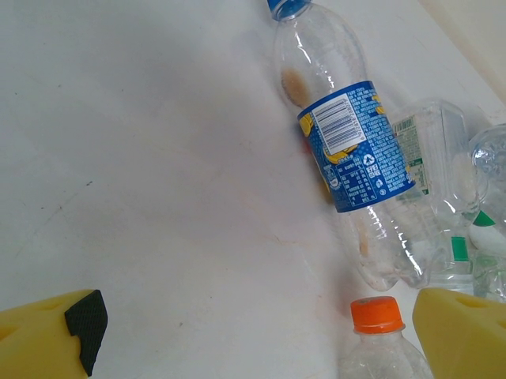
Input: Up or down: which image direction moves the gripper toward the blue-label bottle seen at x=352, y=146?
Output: up
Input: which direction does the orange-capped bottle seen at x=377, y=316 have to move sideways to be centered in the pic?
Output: left
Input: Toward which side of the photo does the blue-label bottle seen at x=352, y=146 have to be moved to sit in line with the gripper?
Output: left
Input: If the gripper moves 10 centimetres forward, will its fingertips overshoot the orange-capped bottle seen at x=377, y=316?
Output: Yes.
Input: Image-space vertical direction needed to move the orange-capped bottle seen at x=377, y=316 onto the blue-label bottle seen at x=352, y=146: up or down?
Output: up
